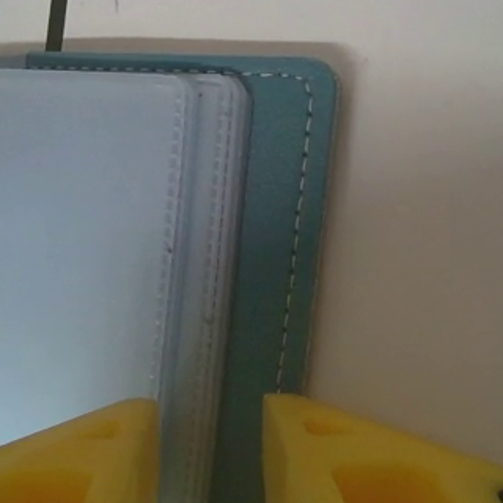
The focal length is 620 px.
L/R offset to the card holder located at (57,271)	1 inch left
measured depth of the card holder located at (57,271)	4 inches
